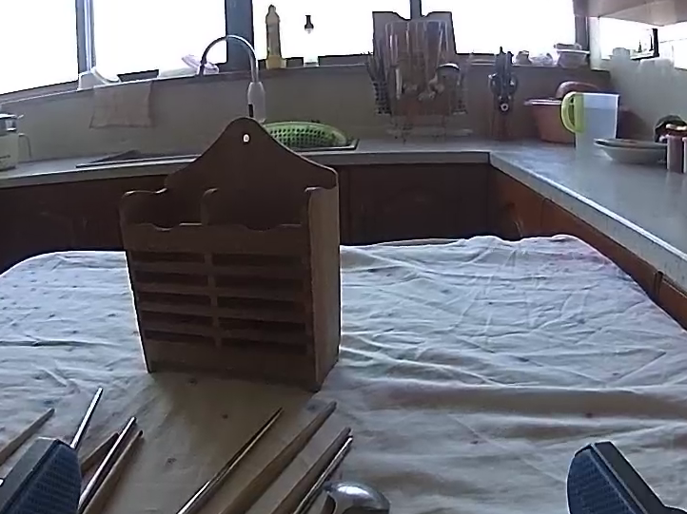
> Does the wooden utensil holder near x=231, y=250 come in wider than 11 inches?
No
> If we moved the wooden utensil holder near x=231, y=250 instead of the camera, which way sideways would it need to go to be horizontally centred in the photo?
Right
